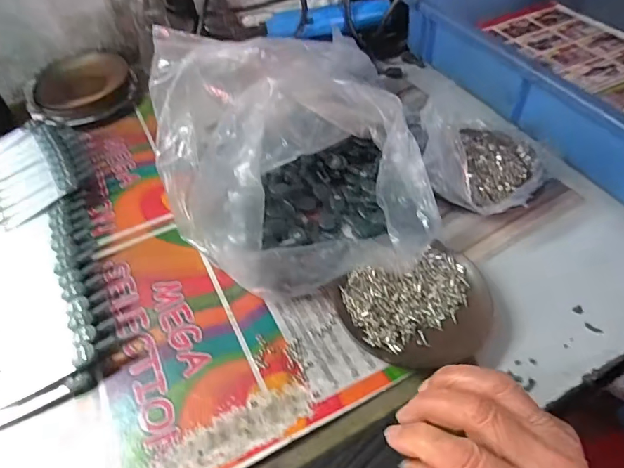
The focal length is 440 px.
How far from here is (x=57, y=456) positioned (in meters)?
0.287

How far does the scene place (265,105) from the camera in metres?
0.378

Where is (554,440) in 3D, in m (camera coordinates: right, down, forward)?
(0.115, 0.098, 0.214)

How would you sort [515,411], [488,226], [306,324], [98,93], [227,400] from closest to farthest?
[515,411] → [227,400] → [306,324] → [488,226] → [98,93]

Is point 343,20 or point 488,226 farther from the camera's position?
point 343,20

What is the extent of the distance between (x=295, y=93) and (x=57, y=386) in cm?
31.8

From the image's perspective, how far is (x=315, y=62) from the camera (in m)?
0.459

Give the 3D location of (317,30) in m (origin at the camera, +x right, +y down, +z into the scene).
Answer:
(0.006, -0.257, 0.553)

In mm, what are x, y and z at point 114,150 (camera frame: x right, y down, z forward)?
(-224, -95, 488)

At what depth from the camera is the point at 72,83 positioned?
535 millimetres

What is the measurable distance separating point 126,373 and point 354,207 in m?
0.236

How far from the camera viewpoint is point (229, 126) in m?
0.364

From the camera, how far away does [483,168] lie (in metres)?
0.433

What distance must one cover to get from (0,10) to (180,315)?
1.462 feet

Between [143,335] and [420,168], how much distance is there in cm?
26.7

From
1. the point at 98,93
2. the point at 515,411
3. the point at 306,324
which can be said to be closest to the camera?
the point at 515,411

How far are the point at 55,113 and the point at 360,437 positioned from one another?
1.580 feet

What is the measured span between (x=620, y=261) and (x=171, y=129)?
0.410m

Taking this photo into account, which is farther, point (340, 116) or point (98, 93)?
point (98, 93)

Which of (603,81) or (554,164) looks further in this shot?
(603,81)

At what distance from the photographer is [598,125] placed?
38.7 centimetres

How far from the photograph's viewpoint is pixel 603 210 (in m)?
0.408

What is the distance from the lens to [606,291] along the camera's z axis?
0.358 m
